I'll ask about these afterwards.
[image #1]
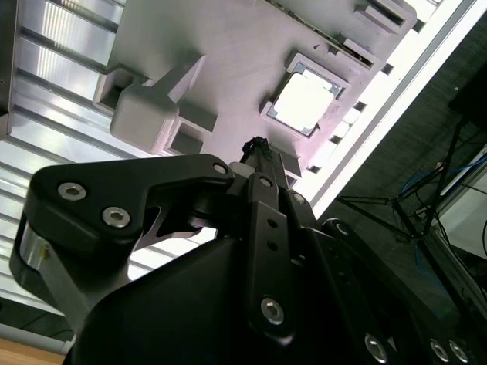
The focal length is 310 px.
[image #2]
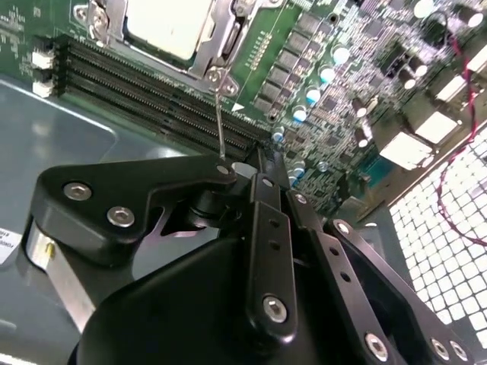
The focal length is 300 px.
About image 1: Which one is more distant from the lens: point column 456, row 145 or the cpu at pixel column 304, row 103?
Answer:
Farther: point column 456, row 145
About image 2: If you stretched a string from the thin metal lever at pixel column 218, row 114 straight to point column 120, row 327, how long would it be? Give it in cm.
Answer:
They're about 16.2cm apart.
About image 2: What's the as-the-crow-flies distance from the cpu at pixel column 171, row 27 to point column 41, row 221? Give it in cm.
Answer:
~13.2cm
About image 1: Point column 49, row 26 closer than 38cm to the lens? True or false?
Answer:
True
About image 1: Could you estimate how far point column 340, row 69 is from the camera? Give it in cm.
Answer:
Maybe 27.1cm.
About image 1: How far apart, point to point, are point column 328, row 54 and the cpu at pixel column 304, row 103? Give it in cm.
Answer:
Around 4.5cm, point to point.
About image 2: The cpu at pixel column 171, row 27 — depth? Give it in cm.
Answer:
About 16.3cm.
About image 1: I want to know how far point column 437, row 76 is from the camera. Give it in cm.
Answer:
It's roughly 105.8cm from the lens.
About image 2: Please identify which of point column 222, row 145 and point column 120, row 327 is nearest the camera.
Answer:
Point column 120, row 327 sits closer.
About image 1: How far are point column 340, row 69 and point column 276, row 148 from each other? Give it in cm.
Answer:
9.5cm or so.
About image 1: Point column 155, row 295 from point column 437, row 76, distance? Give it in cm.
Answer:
About 127.6cm, straight-line.
